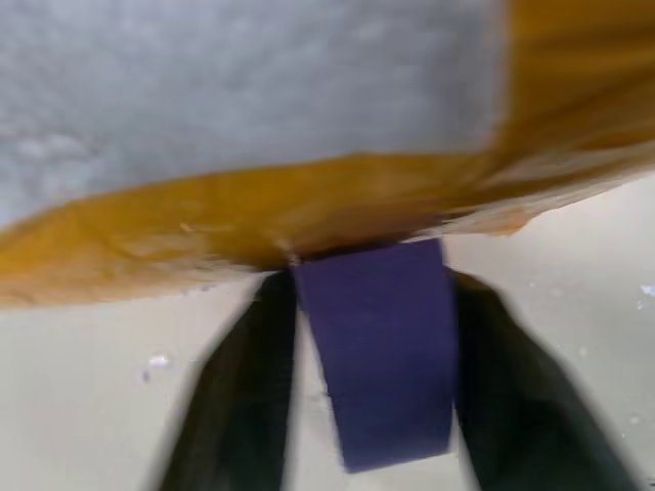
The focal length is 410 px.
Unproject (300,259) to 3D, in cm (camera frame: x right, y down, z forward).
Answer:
(-0.5, 0.2, 7.5)

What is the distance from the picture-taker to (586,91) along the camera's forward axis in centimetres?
5.0

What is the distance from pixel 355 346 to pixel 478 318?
23mm

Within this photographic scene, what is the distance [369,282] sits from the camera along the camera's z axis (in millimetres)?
70

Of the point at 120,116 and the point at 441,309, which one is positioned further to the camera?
the point at 441,309

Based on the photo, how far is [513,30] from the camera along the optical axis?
1.80 inches

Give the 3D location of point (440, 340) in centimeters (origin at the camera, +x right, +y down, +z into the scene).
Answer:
(2.0, 1.7, 7.2)

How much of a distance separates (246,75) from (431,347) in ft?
0.18

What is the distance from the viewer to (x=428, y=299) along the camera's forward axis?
0.07 metres

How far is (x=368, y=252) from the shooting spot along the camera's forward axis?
7.0 centimetres

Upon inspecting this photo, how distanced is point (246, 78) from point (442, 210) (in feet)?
0.12

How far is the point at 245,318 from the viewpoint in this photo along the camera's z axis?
0.262ft

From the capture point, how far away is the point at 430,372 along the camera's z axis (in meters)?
0.07

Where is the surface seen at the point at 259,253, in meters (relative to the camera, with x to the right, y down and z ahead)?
(-0.012, 0.001, 0.069)

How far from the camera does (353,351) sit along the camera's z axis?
0.237 ft

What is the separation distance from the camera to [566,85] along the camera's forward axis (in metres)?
0.05

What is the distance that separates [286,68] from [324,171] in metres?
0.02

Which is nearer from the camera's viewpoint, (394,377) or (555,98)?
(555,98)

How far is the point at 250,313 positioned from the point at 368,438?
0.111ft
